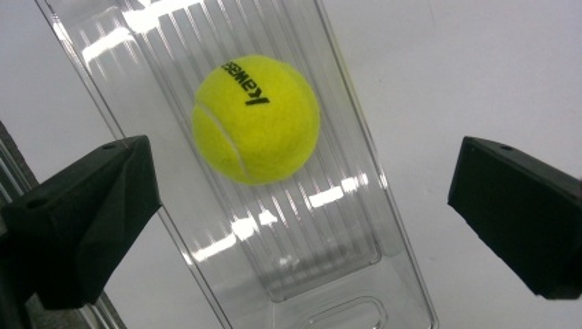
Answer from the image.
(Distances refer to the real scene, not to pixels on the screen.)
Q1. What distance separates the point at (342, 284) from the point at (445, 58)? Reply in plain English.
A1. Estimated: 0.175m.

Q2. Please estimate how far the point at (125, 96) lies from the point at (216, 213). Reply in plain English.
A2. About 0.095m.

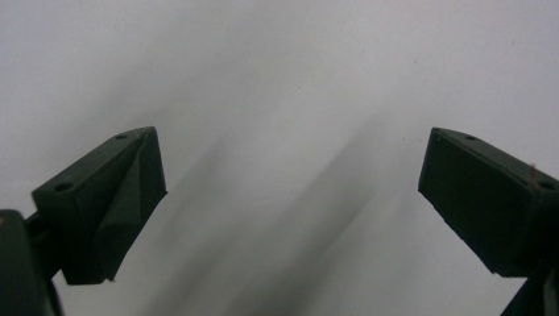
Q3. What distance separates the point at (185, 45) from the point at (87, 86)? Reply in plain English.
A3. Estimated: 0.041m.

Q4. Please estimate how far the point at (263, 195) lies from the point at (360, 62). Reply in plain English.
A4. About 0.069m.

